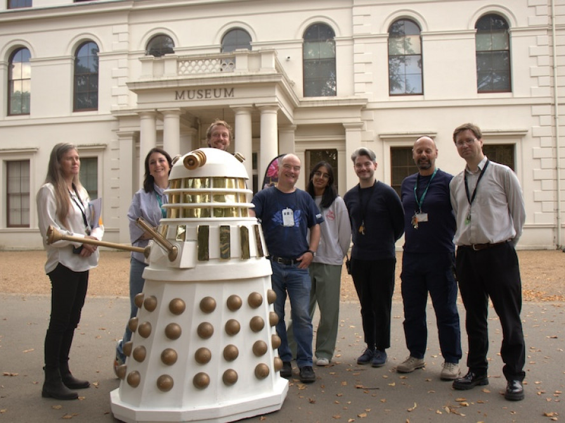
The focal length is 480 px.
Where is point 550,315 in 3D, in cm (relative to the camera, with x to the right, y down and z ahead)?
(366, 142, 651)

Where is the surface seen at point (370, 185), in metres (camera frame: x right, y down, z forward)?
(0.90, -0.27, 4.87)

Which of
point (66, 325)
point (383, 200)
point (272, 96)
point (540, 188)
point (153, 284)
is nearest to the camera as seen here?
point (153, 284)

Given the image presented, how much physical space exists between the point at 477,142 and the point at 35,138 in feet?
65.3

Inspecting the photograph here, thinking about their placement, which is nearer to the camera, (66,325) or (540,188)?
(66,325)

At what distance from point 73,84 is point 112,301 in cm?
1476

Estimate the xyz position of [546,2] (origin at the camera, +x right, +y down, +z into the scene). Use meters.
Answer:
(9.48, -7.53, 17.11)

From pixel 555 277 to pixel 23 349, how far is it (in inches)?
396

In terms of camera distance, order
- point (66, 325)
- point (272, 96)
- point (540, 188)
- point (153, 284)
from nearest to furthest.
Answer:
point (153, 284), point (66, 325), point (272, 96), point (540, 188)

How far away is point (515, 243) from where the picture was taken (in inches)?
152

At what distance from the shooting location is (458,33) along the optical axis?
57.1 feet

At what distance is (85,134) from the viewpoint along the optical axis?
1922cm

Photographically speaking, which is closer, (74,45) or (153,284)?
(153,284)

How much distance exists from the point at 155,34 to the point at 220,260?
720 inches

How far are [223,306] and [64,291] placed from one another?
4.79ft

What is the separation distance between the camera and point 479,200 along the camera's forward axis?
392 centimetres

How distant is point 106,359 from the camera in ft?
15.6

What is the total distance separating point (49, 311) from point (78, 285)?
12.9 ft

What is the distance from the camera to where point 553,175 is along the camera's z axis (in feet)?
56.0

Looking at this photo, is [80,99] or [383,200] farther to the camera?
[80,99]

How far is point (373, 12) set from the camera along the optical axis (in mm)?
17811

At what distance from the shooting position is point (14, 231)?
19.8 m

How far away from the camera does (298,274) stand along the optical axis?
4264 mm
